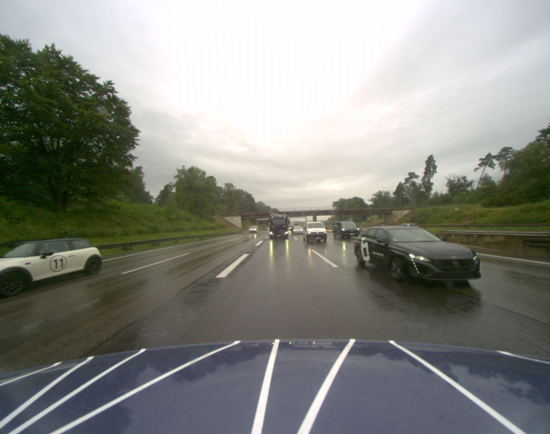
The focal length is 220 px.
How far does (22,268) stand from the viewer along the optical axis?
5.91m

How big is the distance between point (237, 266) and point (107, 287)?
4.37 metres

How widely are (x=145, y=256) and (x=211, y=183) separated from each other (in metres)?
43.9

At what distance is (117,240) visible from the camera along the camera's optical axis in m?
18.7

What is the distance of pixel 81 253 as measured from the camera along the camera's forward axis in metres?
7.70

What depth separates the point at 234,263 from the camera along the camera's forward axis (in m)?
10.1

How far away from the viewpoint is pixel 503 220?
3558 cm

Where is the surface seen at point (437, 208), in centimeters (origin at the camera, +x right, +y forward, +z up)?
(4224, 5759, 217)

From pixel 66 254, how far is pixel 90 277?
107 centimetres

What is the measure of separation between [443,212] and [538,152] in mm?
18333

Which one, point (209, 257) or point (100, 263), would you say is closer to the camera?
point (100, 263)

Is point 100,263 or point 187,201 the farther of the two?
point 187,201

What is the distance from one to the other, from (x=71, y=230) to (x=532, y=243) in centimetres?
2557

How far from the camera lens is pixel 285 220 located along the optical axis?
103 ft

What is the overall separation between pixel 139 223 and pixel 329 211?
5643 centimetres

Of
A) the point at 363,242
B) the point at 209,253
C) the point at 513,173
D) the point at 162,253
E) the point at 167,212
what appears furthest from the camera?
the point at 513,173

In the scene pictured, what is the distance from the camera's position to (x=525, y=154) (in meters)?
44.7

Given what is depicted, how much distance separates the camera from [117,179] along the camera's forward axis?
28353mm

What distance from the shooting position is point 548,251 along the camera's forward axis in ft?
28.0

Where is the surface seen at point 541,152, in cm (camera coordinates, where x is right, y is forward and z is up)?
(4966, 4156, 1186)

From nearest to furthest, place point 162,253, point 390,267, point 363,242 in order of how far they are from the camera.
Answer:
1. point 390,267
2. point 363,242
3. point 162,253

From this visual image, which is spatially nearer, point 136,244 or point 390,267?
point 390,267

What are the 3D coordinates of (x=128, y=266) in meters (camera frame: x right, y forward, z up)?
(-6.88, 10.50, -2.34)
